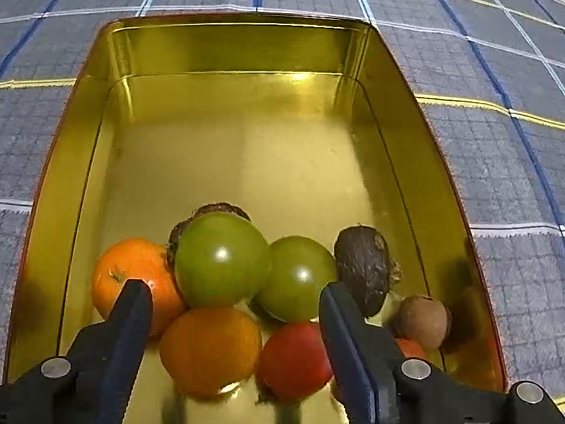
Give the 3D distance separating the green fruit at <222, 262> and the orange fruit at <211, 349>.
The distance separating the green fruit at <222, 262> and the orange fruit at <211, 349> is roughly 34 millimeters.
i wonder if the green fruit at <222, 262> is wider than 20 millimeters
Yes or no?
Yes
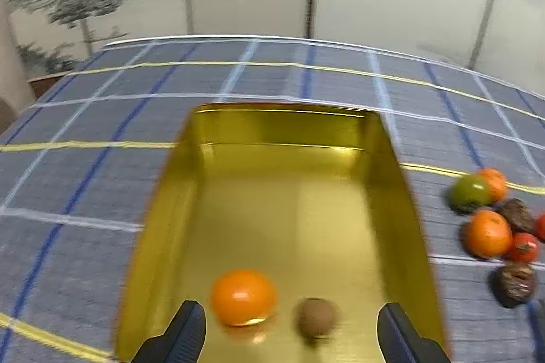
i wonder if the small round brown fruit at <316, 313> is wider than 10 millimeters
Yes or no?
Yes
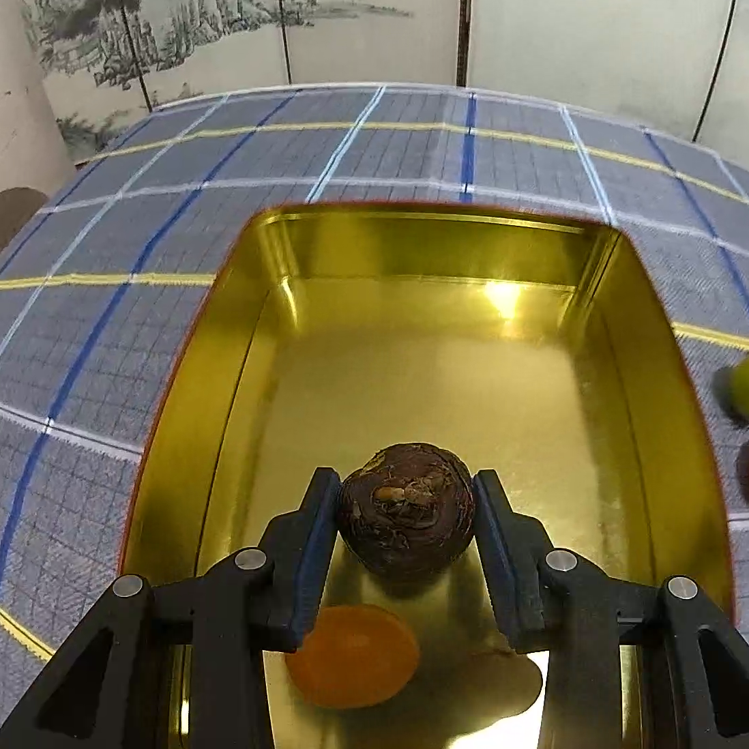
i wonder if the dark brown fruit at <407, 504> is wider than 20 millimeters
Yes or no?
Yes
